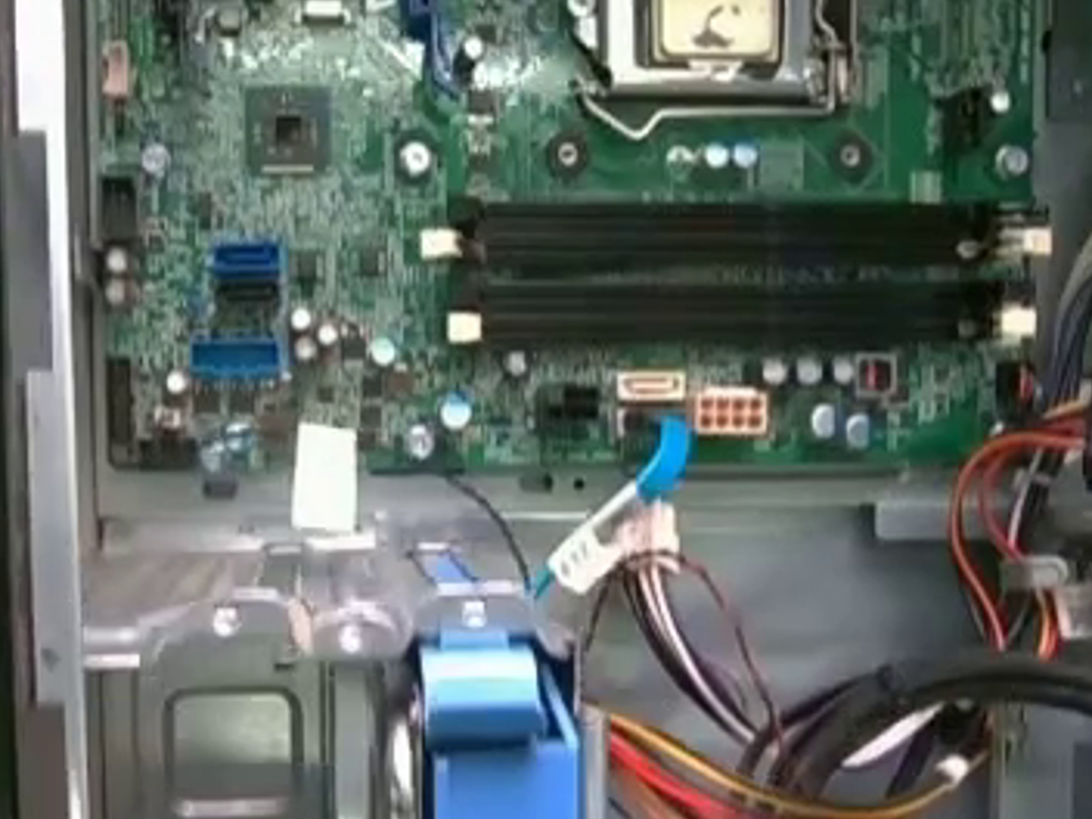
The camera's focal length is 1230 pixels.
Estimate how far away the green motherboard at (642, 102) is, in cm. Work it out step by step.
True span ≈ 24.4 cm
Edges: (100, 102), (1034, 102)
Span in the image = 1034 − 100 = 934 px
Depth = focal length × true span / span in the image = 1230 × 24.4 / 934 = 32.1 cm
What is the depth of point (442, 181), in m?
0.314
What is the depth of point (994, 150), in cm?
32.2
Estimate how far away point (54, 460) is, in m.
0.166
